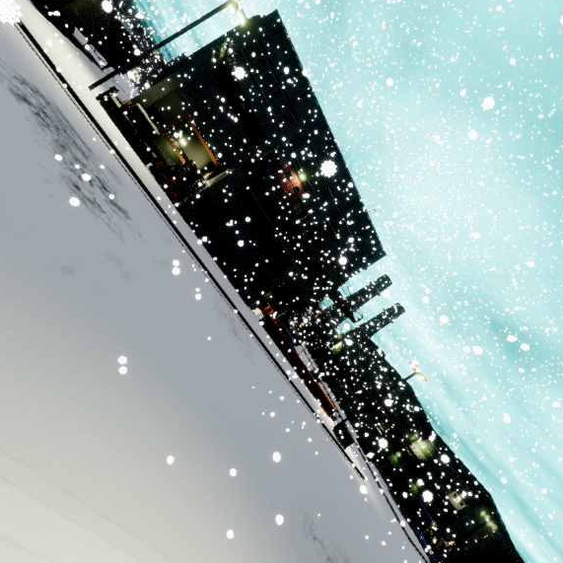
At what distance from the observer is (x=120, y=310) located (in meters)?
6.97

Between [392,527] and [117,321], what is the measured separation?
32621 mm

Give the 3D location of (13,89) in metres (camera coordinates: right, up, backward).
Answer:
(-7.46, 5.36, -8.60)

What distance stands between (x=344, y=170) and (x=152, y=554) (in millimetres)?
31639

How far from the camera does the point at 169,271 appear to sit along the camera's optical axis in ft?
39.3

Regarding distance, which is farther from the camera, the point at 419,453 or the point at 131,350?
the point at 419,453

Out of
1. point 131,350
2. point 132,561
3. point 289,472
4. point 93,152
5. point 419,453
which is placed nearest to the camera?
point 132,561

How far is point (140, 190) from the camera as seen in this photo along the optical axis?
1559cm

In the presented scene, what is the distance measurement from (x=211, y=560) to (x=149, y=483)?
1.62 m

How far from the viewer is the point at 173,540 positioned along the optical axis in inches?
180

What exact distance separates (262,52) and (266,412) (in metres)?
27.6

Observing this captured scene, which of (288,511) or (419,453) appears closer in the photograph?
(288,511)

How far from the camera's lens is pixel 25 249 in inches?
206

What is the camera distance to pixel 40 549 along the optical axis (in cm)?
275

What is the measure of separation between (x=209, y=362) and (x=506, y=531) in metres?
86.2

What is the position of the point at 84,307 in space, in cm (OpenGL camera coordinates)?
(-362, -46, -580)

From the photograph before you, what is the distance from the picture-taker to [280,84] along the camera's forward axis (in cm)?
2690

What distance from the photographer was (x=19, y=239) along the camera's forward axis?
5244 mm

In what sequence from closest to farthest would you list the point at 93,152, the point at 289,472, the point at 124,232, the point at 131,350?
the point at 131,350, the point at 124,232, the point at 289,472, the point at 93,152

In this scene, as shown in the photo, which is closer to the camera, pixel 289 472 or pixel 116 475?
pixel 116 475

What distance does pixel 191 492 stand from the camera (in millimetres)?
5569

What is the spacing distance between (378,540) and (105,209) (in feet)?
72.5

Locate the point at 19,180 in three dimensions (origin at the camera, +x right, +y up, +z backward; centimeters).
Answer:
(-524, 202, -624)
